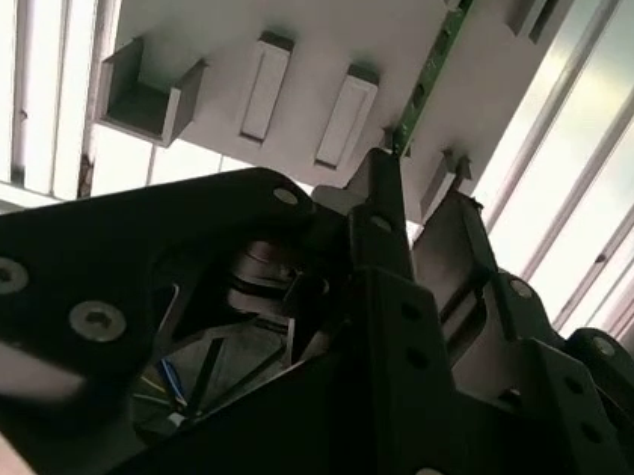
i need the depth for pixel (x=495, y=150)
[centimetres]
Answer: 32.8 cm.
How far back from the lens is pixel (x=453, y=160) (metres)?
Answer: 0.326 m.
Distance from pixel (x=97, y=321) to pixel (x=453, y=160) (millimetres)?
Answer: 276 mm.
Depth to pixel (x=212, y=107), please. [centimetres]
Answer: 33.1 cm.
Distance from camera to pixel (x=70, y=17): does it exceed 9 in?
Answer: Yep.
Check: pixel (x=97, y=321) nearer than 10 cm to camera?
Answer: Yep.
